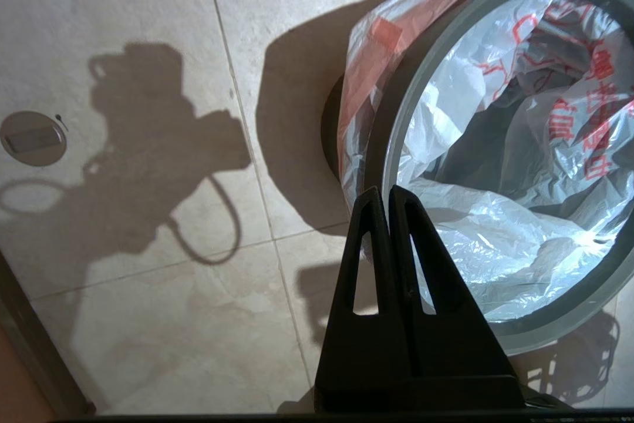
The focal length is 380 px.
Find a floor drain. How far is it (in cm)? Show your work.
Position in the image: (31, 138)
Endpoints: (24, 164), (41, 113)
Apparent size = √((41 − 24)² + (164 − 113)²) = 54 px
Physical size ≈ 5.8 cm
Distance = focal length × physical size / apparent size = 380 × 5.8 / 54 = 40.8 cm
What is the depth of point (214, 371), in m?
0.55
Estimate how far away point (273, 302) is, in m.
0.54
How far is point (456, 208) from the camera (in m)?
0.29
